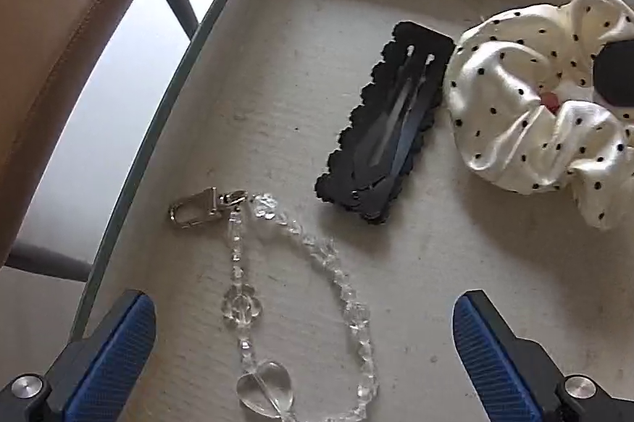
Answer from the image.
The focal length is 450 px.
- If a scanner moves across this frame right to left, which of the black scalloped hair clip or the white polka-dot scrunchie gets scanned earlier?
(A) the white polka-dot scrunchie
(B) the black scalloped hair clip
- A
- If every pixel's y is replaced by the image height minus y, which side of the black scalloped hair clip does the white polka-dot scrunchie land on, left or right?
(A) right
(B) left
- A
